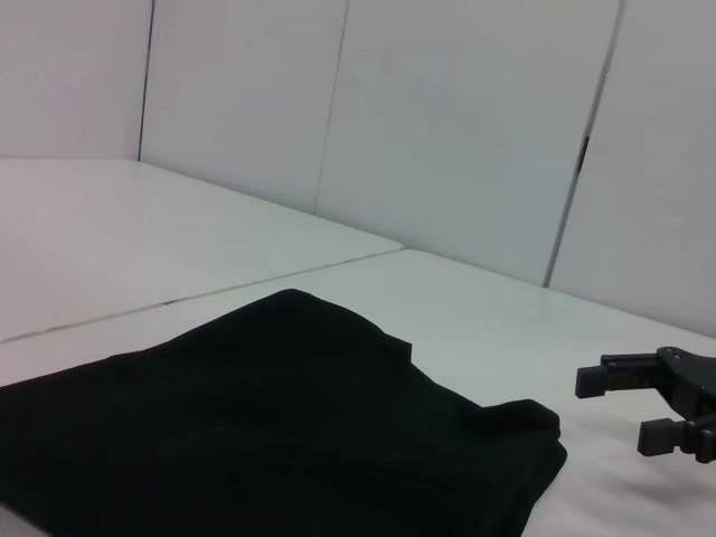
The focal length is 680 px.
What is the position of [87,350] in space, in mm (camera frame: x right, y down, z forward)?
(-176, 52, 460)

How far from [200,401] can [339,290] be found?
30.0cm

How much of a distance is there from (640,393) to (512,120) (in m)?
0.39

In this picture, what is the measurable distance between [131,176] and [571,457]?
80.6 cm

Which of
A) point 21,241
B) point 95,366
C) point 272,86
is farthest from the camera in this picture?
point 272,86

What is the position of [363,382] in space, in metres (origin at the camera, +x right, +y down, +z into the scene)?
(0.009, 0.077, 0.480)

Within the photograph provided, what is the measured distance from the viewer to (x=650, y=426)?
406 mm

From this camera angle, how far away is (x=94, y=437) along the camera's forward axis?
1.183 ft

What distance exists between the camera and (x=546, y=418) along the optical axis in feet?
1.53

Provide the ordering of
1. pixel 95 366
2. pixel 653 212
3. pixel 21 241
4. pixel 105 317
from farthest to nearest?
pixel 653 212 > pixel 21 241 > pixel 105 317 > pixel 95 366

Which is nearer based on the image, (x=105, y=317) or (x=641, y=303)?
(x=105, y=317)

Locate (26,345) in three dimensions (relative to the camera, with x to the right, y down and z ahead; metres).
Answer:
(-0.213, 0.048, 0.453)

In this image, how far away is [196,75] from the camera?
107.5 centimetres

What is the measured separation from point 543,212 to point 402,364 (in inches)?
15.82

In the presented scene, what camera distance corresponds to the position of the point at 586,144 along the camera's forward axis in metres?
0.80

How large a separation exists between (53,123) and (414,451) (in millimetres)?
849

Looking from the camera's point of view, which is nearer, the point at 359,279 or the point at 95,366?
the point at 95,366

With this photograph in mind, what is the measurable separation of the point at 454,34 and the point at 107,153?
0.59 meters

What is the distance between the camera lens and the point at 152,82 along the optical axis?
112.3 cm

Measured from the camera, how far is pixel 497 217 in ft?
2.84

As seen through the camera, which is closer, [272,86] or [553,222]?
[553,222]

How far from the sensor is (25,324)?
48.2cm

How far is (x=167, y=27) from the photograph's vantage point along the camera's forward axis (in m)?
1.09
